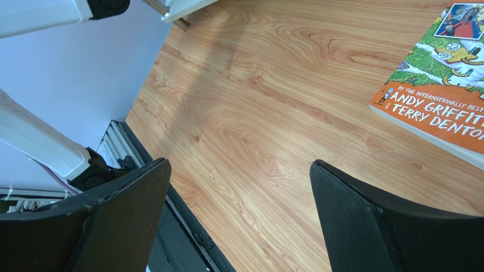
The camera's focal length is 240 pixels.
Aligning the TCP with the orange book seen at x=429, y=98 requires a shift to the right.
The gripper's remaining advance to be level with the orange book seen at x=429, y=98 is 10.3 centimetres.
